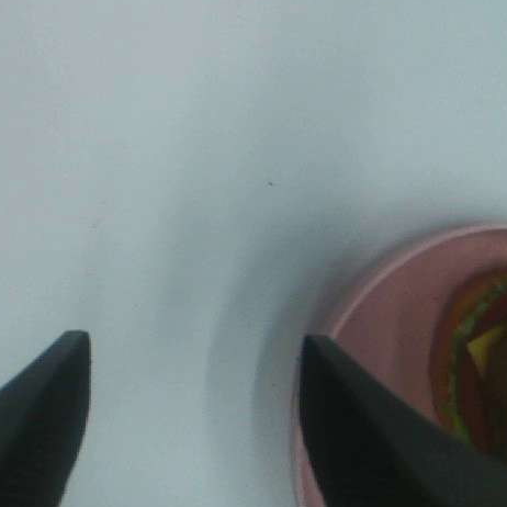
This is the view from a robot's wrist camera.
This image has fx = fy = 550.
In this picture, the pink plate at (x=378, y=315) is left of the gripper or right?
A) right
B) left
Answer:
A) right
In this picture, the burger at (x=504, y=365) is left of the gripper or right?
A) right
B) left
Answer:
A) right
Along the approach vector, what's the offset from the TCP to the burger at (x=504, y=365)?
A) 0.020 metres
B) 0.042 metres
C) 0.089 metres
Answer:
C) 0.089 metres
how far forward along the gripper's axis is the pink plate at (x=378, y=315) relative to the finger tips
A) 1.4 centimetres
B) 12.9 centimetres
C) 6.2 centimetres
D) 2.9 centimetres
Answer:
B) 12.9 centimetres
